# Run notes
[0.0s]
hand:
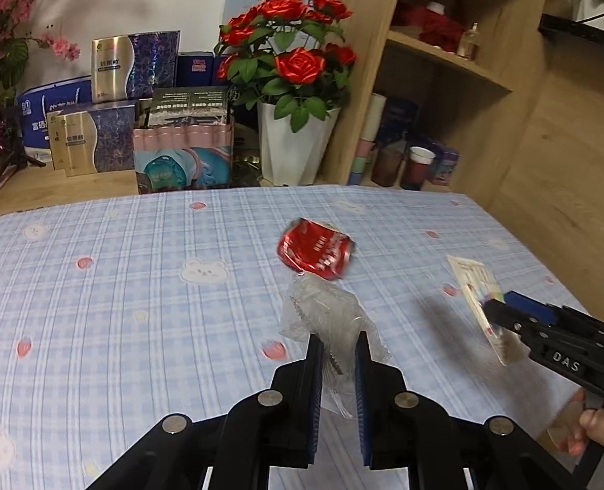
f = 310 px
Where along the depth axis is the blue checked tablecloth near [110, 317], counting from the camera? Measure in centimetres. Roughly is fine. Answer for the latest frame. 32
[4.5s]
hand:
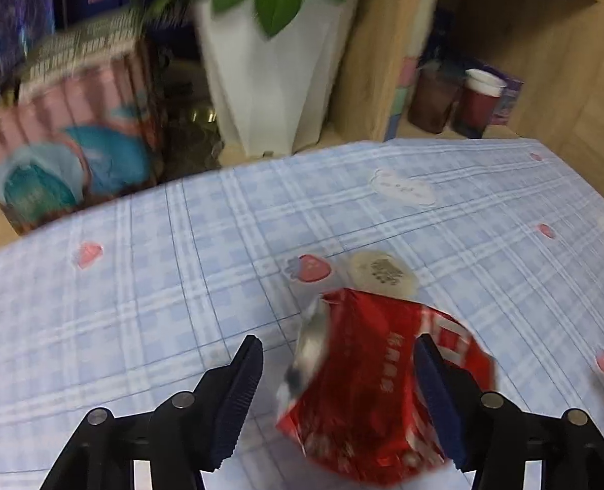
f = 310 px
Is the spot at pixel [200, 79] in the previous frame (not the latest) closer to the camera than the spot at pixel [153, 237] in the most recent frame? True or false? False
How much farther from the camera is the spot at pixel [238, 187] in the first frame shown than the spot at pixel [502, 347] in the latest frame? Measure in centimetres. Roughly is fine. 48
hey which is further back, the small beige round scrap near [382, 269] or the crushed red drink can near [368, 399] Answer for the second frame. small beige round scrap
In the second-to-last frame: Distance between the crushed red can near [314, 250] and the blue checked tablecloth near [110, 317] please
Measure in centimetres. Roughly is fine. 28
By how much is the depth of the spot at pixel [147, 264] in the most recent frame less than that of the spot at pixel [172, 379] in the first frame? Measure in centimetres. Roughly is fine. 7
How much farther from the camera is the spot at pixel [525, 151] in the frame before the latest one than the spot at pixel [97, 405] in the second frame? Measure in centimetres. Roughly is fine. 57
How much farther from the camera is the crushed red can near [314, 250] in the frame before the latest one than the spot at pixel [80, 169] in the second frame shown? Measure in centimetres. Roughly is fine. 20
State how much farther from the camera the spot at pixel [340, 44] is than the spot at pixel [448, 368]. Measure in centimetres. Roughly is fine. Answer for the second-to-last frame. 24
